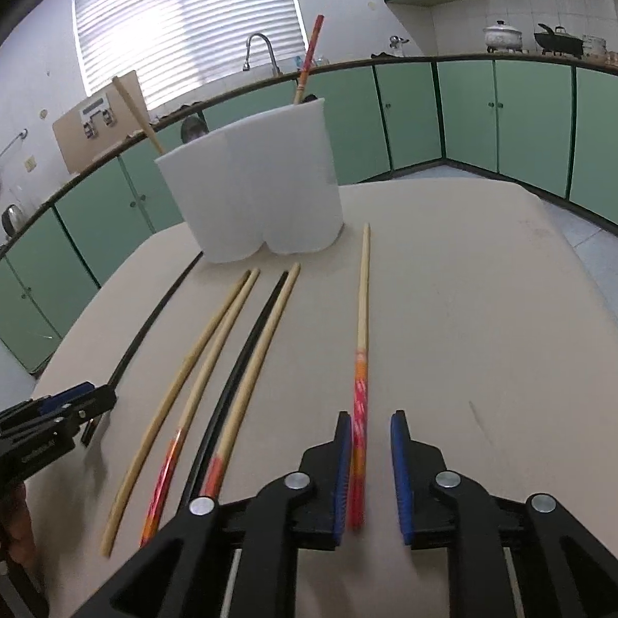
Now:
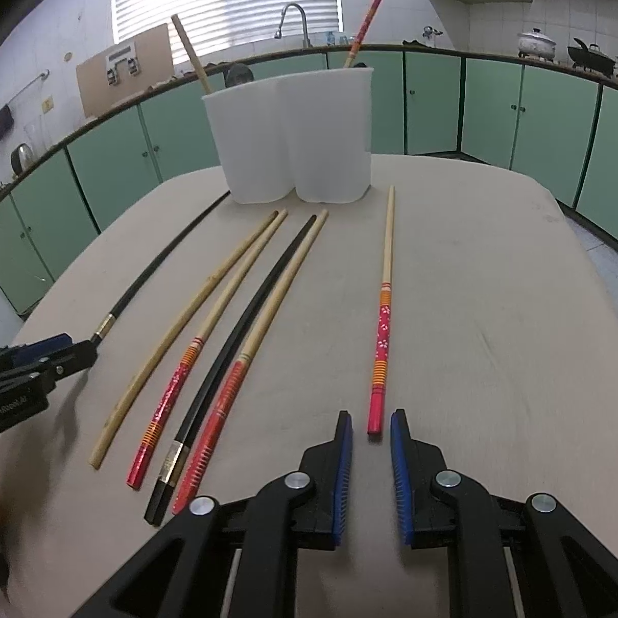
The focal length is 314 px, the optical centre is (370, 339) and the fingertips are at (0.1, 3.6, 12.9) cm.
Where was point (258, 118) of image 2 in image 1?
[214, 174]
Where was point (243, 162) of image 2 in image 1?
[209, 220]
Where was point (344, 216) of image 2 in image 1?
[317, 268]
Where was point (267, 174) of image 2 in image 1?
[234, 229]
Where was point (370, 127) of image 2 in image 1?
[332, 161]
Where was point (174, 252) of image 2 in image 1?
[159, 318]
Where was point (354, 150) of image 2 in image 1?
[317, 191]
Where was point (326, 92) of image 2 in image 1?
[277, 135]
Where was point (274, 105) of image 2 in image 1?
[228, 157]
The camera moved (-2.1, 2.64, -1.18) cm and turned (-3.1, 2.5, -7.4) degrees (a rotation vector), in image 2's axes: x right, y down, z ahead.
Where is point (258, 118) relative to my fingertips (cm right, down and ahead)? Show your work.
Match in image 1: (214, 174)
Lens distortion: significant, but it mostly cancels in the depth
With the camera's turn undone = (214, 174) rotated by (3.1, -2.5, 7.4) degrees = (216, 127)
Parallax in x = 216 - 258 = -42 px
Pixels from centre = 216 - 370 = -154 px
Depth = (focal length · move right - pixels from centre · move ahead) / parallax = (314 · (-2.1) - (-154) · (-1.18)) / (-42) = (-659.4 - 181.72) / (-42) = -841.12 / (-42) = 20.0 cm
Right of the camera ≈ -9.2 cm
Down from the camera ≈ -18.3 cm
From the fingertips = (right, down, depth) - fingertips = (-9.2, -18.3, 20.0) - (0.1, 3.6, 12.9) = (-9.3, -21.9, 7.1) cm
Between the fingers? no
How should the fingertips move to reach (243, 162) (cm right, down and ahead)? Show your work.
Match in image 1: (209, 220)
Lens distortion: significant, but it mostly cancels in the depth
With the camera's turn undone = (209, 220) rotated by (3.1, -2.5, 7.4) degrees = (206, 175)
Parallax in x = 206 - 243 = -37 px
Pixels from centre = 206 - 370 = -164 px
Depth = (focal length · move right - pixels from centre · move ahead) / parallax = (314 · (-2.1) - (-164) · (-1.18)) / (-37) = (-659.4 - 193.52) / (-37) = -852.92 / (-37) = 23.1 cm
Right of the camera ≈ -11.3 cm
Down from the camera ≈ -15.7 cm
From the fingertips = (right, down, depth) - fingertips = (-11.3, -15.7, 23.1) - (0.1, 3.6, 12.9) = (-11.4, -19.3, 10.2) cm
Between the fingers? no
